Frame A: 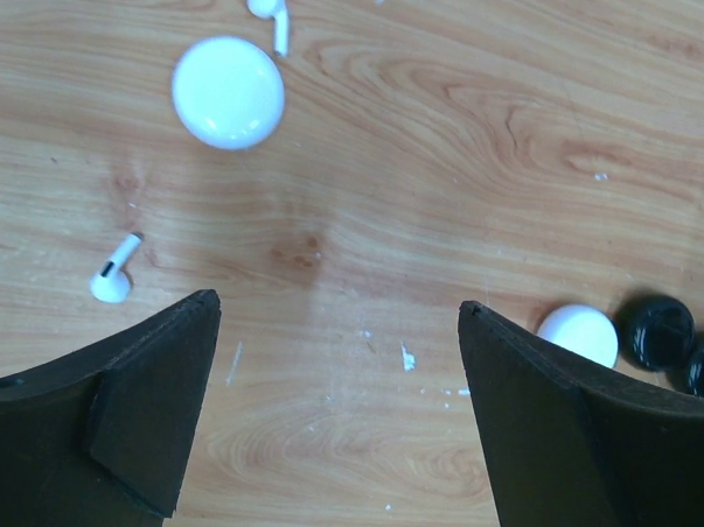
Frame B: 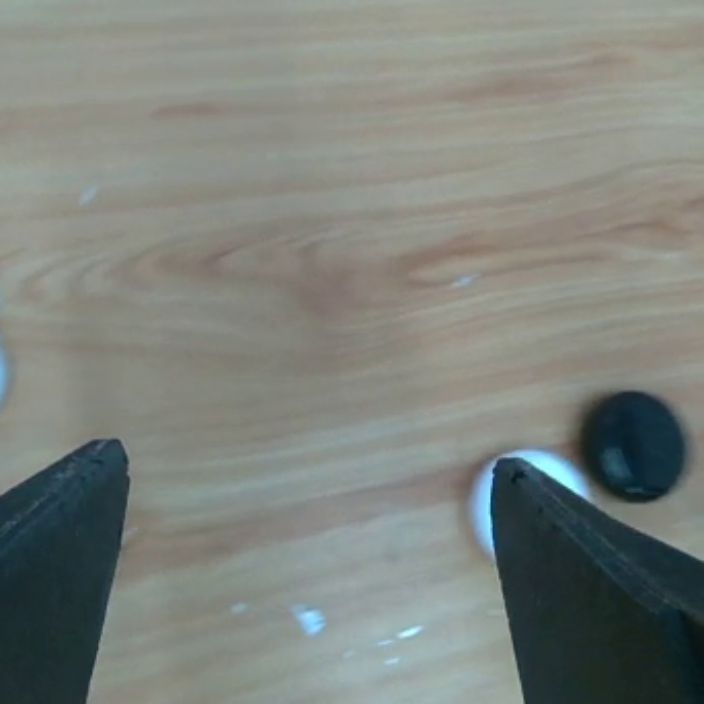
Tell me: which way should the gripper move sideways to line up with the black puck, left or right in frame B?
right
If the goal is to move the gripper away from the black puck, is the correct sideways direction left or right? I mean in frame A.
left
